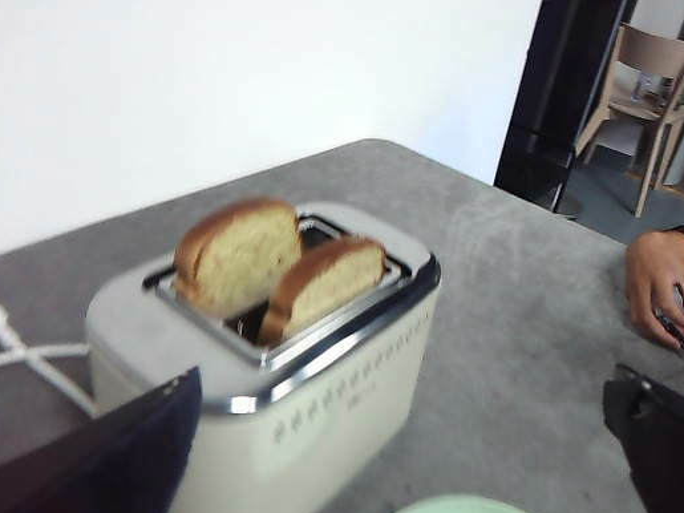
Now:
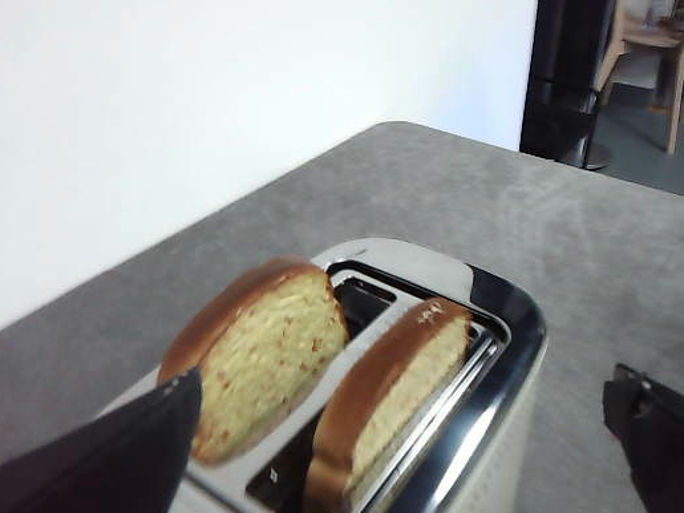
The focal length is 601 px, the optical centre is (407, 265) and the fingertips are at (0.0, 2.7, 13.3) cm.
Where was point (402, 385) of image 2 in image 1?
[331, 276]
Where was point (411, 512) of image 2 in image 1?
[322, 350]
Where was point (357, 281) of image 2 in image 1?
[317, 230]
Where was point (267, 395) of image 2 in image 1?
[242, 284]
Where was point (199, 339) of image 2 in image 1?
[207, 230]
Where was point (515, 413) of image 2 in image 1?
[408, 326]
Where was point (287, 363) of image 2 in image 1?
[259, 266]
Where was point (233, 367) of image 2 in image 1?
[224, 255]
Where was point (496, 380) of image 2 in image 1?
[396, 298]
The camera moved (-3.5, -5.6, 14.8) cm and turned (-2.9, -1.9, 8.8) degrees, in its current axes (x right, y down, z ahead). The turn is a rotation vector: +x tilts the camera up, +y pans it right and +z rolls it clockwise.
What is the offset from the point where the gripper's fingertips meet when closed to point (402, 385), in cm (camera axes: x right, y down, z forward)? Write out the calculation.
In image 1: (331, 276)
Lens distortion: small
Corrected for the turn = (331, 276) rotated by (2.9, 1.9, -8.8) degrees = (351, 256)
Shift in y = 256 - 385 = -129 px
Pixels from centre = 256 - 265 = -9 px
Depth = (focal length × move down - pixels from centre × move ahead) / shift = (601 × (-5.6) - (-9) × 14.8) / (-129) = (-3365.6 - (-133.2)) / (-129) = -3232.4 / (-129) = 25.1 cm
Right of the camera = (x - centre x) × depth / focal length = (402 - 407) × 25.1 / 601 = -0.2 cm
Down from the camera = (y - centre y) × depth / focal length = (385 - 265) × 25.1 / 601 = 5.0 cm
Offset = (right, down, depth) - fingertips = (-0.2, 5.0, 25.1) - (0.0, 2.7, 13.3) = (-0.2, 2.3, 11.8) cm
Between the fingers? no
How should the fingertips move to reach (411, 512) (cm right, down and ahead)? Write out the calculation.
In image 1: (322, 350)
Lens distortion: small
Corrected for the turn = (322, 350) rotated by (2.9, 1.9, -8.8) degrees = (354, 329)
Shift in y = 329 - 512 = -183 px
Pixels from centre = 329 - 265 = 64 px
Depth = (focal length × move down - pixels from centre × move ahead) / shift = (601 × (-5.6) - 64 × 14.8) / (-183) = (-3365.6 - 947.2) / (-183) = -4312.8 / (-183) = 23.6 cm
Right of the camera = (x - centre x) × depth / focal length = (411 - 407) × 23.6 / 601 = 0.2 cm
Down from the camera = (y - centre y) × depth / focal length = (512 - 265) × 23.6 / 601 = 9.7 cm
Offset = (right, down, depth) - fingertips = (0.2, 9.7, 23.6) - (0.0, 2.7, 13.3) = (0.2, 7.0, 10.3) cm
Between the fingers? no
